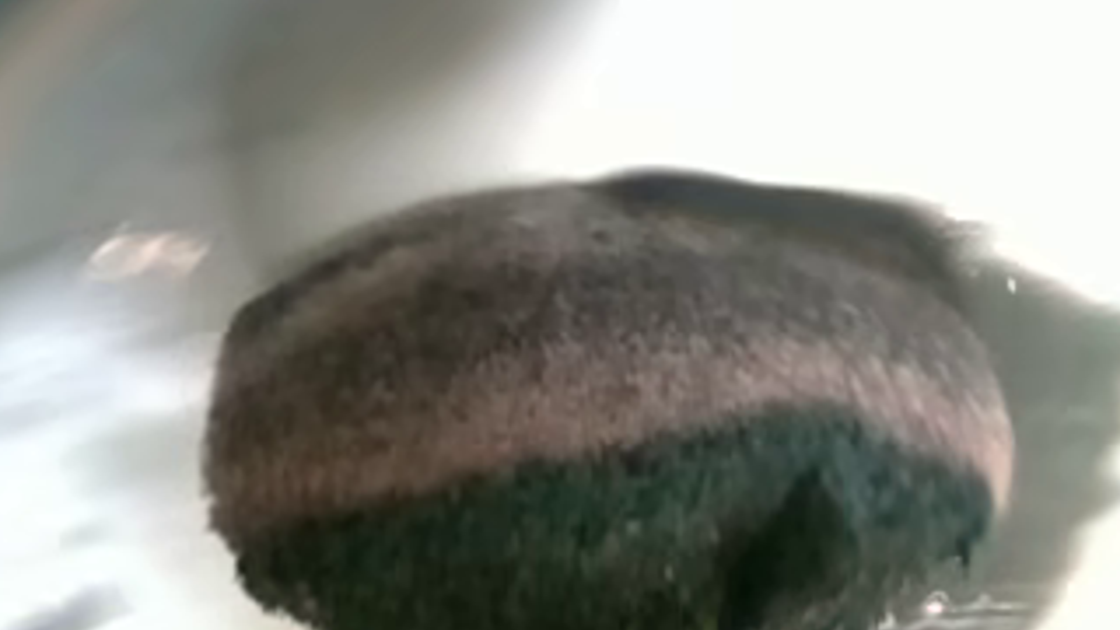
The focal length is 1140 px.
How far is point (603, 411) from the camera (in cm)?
8.1
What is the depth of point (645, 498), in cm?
8.1
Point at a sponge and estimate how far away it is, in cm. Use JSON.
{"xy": [614, 435], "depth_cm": 8.1}
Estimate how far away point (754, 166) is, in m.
0.084
